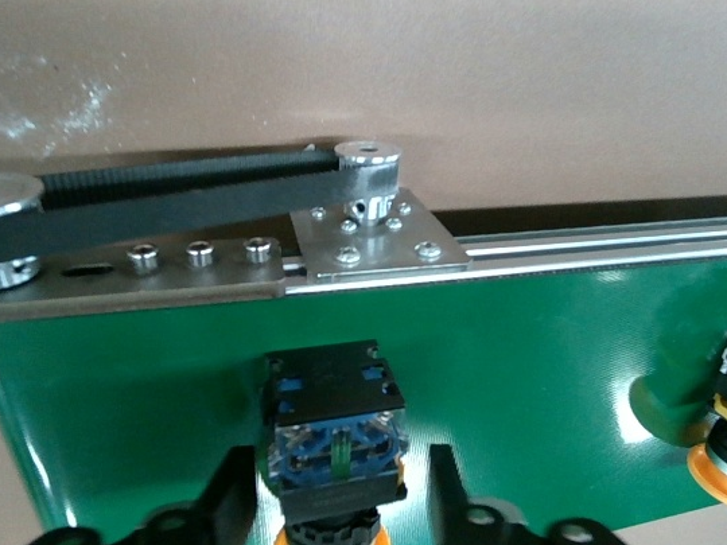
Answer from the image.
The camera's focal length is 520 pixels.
nearer to lens (the spot at <492, 366> / the spot at <383, 415>) ... the spot at <383, 415>
nearest pick (the spot at <598, 455>, the spot at <19, 205>) ... the spot at <19, 205>
camera range to the spot at <310, 190> ... 15 cm
measured depth of the spot at <255, 244> ... 15 cm
distance the spot at <310, 190> to the spot at <598, 455> ... 16 cm
depth of the spot at <661, 137> ... 23 cm
